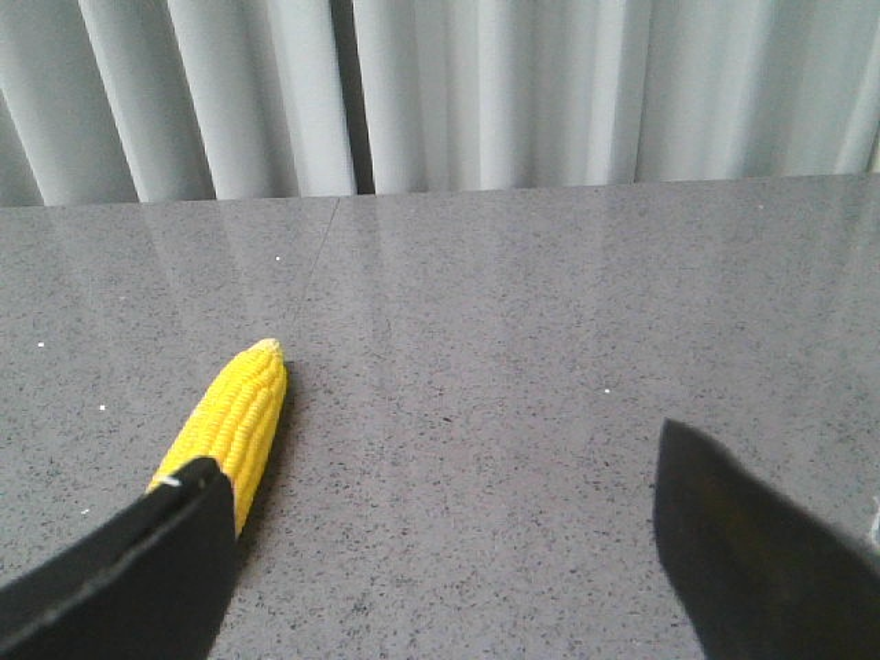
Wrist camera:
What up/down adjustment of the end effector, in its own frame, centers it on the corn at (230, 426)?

11.6 cm down

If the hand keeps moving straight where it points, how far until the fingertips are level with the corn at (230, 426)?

approx. 22.5 cm

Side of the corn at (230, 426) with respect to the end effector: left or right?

left

